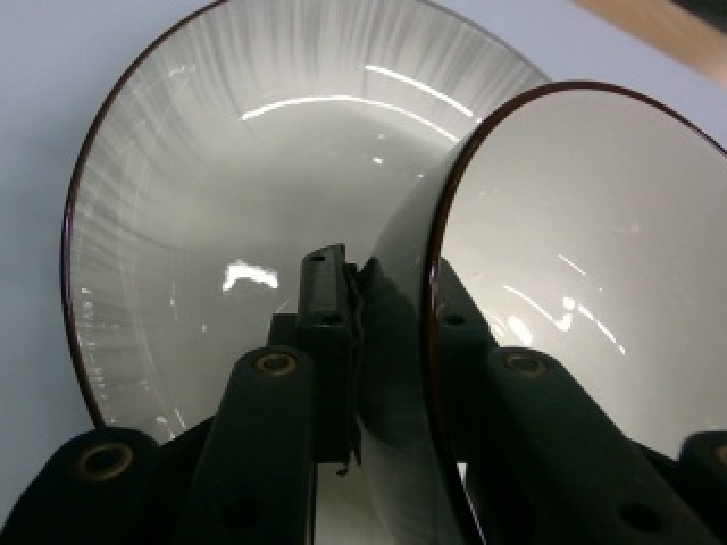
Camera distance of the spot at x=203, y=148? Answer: Roughly 13.3 centimeters from the viewpoint.
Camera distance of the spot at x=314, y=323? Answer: Roughly 8.1 centimeters from the viewpoint.
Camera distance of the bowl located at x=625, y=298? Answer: Roughly 17.5 centimeters from the viewpoint.
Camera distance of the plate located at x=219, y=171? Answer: Roughly 13.6 centimeters from the viewpoint.
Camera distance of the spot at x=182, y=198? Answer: Roughly 12.7 centimeters from the viewpoint.
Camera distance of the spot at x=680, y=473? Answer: Roughly 6.5 centimeters from the viewpoint.
